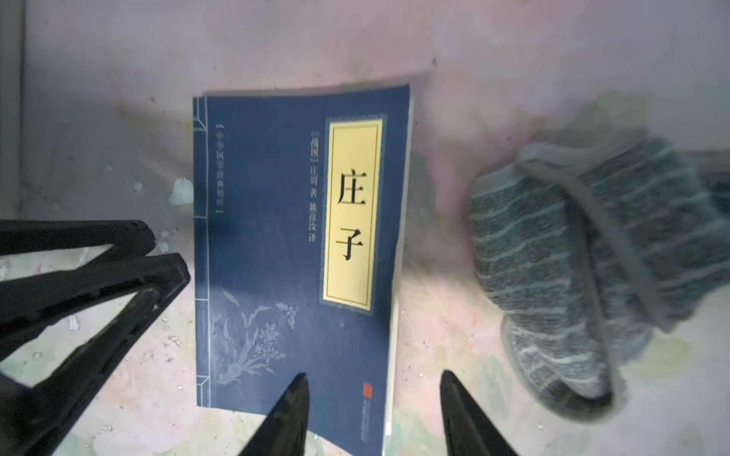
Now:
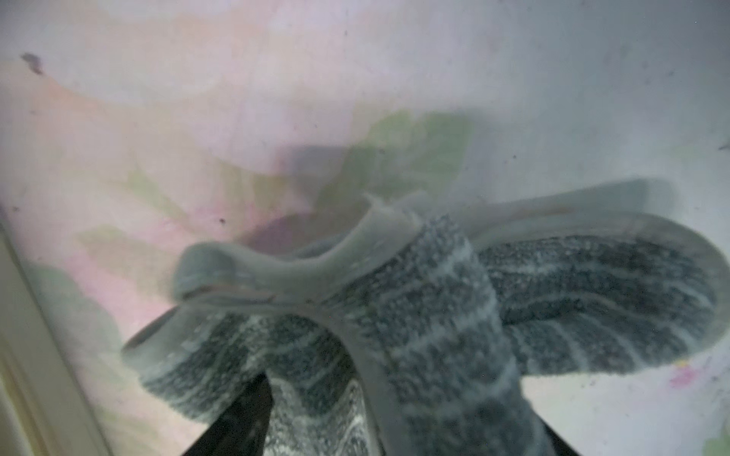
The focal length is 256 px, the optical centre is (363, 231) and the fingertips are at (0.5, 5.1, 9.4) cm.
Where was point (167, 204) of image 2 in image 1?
[486, 127]
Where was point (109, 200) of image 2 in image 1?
[459, 122]
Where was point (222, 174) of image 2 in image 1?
[516, 114]
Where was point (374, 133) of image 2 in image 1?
[600, 100]
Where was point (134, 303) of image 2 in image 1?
[450, 178]
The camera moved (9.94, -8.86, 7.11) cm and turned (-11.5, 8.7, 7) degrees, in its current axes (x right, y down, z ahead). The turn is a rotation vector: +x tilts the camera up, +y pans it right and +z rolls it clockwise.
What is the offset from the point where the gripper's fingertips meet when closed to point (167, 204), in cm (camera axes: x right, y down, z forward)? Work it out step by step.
Same point in image 1: (486, 127)
Lens distortion: small
Corrected for the turn = (486, 127) rotated by (11.5, -8.7, -7) degrees = (435, 56)
Disparity in x = 435 - 167 = 268 px
Pixels from centre = 435 - 363 = 72 px
Depth = (focal length * move right - pixels from centre * move ahead) / disparity = (256 * 9.94 - 72 * 7.11) / 268 = (2544.64 - 511.92) / 268 = 2032.72 / 268 = 7.6 cm
Right of the camera = (x - centre x) * depth / focal length = (167 - 363) * 7.6 / 256 = -5.8 cm
Down from the camera = (y - centre y) * depth / focal length = (204 - 231) * 7.6 / 256 = -0.8 cm
Offset = (right, down, depth) - fingertips = (-5.8, -0.8, 7.6) - (0.5, 5.1, 9.4) = (-6.3, -5.9, -1.8) cm
Between the fingers? no
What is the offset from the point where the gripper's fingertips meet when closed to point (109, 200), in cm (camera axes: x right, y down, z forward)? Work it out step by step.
Same point in image 1: (459, 122)
Lens distortion: small
Corrected for the turn = (459, 122) rotated by (11.5, -8.7, -7) degrees = (407, 51)
Disparity in x = 407 - 109 = 298 px
Pixels from centre = 407 - 363 = 44 px
Depth = (focal length * move right - pixels from centre * move ahead) / disparity = (256 * 9.94 - 44 * 7.11) / 298 = (2544.64 - 312.84) / 298 = 2231.8 / 298 = 7.5 cm
Right of the camera = (x - centre x) * depth / focal length = (109 - 363) * 7.5 / 256 = -7.4 cm
Down from the camera = (y - centre y) * depth / focal length = (200 - 231) * 7.5 / 256 = -0.9 cm
Offset = (right, down, depth) - fingertips = (-7.4, -0.9, 7.5) - (0.5, 5.1, 9.4) = (-7.9, -6.0, -1.9) cm
Between the fingers? no
